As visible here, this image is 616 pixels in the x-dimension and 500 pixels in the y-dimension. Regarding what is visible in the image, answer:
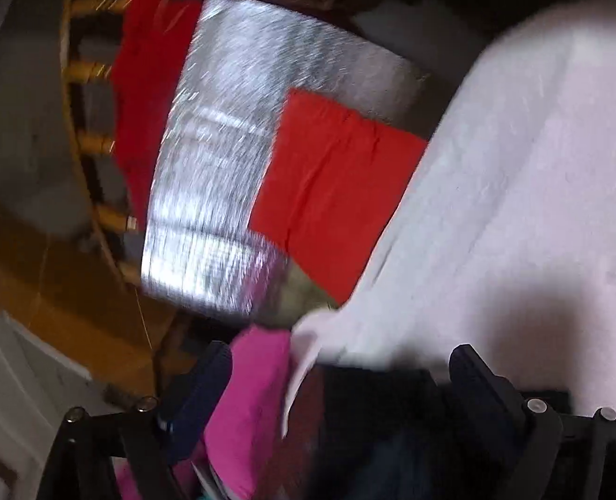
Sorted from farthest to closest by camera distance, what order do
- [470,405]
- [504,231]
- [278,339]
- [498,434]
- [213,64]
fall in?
[213,64]
[278,339]
[504,231]
[470,405]
[498,434]

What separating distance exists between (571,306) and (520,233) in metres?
0.081

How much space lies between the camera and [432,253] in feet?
1.017

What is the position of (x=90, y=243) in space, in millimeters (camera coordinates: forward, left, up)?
(1112, 1060, 45)

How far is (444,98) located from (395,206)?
402mm

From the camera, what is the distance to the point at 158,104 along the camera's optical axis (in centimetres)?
66.0

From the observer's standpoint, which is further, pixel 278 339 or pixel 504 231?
pixel 278 339

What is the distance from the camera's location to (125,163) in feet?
2.447

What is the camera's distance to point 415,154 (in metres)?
0.483

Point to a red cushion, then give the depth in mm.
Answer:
(333, 185), 585 mm

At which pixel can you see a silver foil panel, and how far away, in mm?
(220,167), 746 mm

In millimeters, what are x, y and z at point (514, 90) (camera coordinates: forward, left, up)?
(223, -222, 183)

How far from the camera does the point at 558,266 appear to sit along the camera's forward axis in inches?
5.50

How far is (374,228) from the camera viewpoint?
520 mm

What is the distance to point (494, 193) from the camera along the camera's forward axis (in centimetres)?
23.1

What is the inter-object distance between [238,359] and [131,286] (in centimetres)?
77.1

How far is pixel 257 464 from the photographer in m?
0.441

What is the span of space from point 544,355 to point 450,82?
727mm

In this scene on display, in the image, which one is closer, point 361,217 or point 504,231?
point 504,231
